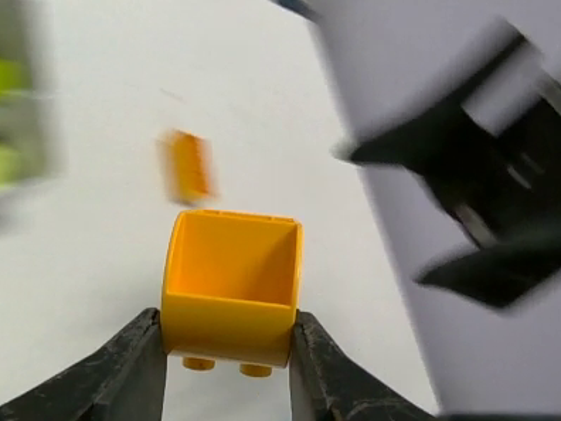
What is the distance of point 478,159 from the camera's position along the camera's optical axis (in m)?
0.360

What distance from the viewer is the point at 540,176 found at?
13.18 inches

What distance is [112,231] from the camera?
0.446 meters

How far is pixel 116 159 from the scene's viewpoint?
47.6 cm

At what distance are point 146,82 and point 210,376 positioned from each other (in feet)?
0.923

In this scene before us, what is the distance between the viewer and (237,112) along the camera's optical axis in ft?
2.103

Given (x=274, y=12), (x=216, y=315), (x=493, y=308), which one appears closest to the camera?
(x=216, y=315)

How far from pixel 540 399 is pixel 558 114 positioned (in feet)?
2.086

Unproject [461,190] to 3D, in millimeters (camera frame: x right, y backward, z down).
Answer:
(116, -366, -12)

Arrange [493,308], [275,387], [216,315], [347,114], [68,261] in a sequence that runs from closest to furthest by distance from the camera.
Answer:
[216,315] → [493,308] → [68,261] → [275,387] → [347,114]

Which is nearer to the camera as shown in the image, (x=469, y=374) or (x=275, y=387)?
(x=275, y=387)

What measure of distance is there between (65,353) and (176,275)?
0.281m

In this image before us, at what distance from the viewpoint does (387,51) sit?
0.953 m

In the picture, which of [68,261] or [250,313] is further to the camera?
[68,261]

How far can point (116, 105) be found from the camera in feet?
1.630

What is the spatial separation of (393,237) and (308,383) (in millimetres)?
792

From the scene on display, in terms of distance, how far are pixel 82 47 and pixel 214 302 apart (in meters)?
0.421

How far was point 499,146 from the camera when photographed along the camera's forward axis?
1.154 ft

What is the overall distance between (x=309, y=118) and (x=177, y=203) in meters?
0.310

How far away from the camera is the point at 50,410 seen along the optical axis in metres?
0.077

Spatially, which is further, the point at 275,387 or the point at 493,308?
the point at 275,387

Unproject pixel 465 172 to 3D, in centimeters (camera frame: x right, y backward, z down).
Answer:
(11.8, -36.6, -2.4)

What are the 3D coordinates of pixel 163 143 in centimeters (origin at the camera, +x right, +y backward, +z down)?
(-11.1, -52.8, -6.2)
